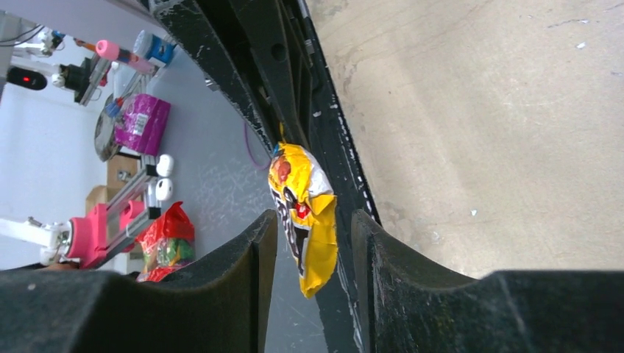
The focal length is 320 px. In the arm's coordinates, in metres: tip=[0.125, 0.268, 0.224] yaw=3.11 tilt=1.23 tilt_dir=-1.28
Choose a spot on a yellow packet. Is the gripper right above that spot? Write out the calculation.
Yellow packet: at (302, 193)
Going straight down, the gripper lands at: (314, 214)
Error right in the picture ~ 0.000 m
Error up in the picture ~ 0.009 m
Picture right, in the arm's axes = (cos(yaw), sin(yaw)) = (cos(3.11), sin(3.11)) = (-1.000, 0.032)
Picture up, in the arm's axes = (-sin(yaw), cos(yaw)) = (-0.032, -1.000)
Move = error right * picture right + error up * picture up = 0.000 * (-1.000, 0.032) + 0.009 * (-0.032, -1.000) = (0.000, -0.009) m
New position = tip + move = (0.125, 0.268) + (0.000, -0.009) = (0.125, 0.259) m
Length of the move = sqrt(0.000**2 + (-0.009)**2) = 0.009 m
Lined up (within 0.02 m)? 0.009 < 0.02, so yes
